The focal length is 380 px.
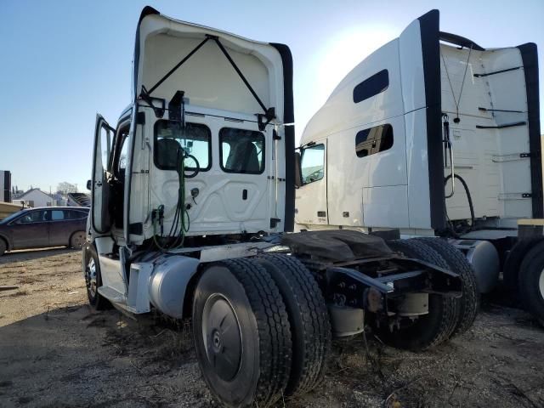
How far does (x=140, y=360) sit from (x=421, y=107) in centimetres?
453

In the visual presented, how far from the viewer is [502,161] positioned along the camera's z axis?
5957 mm

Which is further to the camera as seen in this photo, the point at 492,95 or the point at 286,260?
the point at 492,95

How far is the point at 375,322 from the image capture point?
3482 millimetres

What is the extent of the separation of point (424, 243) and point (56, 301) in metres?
5.81

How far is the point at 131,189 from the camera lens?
4277mm

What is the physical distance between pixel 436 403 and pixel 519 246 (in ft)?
9.88

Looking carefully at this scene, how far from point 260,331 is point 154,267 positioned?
1.96m

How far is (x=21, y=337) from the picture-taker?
14.9ft

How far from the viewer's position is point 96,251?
213 inches

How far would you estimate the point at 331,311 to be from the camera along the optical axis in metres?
2.68

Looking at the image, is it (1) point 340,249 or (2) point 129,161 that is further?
(2) point 129,161

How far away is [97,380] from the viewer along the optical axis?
335cm

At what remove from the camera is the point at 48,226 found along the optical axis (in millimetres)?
13062

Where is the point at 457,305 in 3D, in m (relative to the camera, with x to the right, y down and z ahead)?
(1.58, 0.86, 3.27)

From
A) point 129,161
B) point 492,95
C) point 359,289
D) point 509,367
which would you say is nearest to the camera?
point 359,289

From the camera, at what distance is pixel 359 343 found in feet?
12.6

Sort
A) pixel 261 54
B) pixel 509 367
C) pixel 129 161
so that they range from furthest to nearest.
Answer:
pixel 261 54
pixel 129 161
pixel 509 367

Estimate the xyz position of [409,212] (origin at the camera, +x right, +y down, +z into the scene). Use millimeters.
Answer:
(1923, 125, 5387)

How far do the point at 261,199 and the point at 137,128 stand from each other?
1.76m

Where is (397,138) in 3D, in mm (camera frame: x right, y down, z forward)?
(1802, -935, 5527)

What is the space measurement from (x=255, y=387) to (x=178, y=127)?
314 cm

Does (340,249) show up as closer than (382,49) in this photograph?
Yes
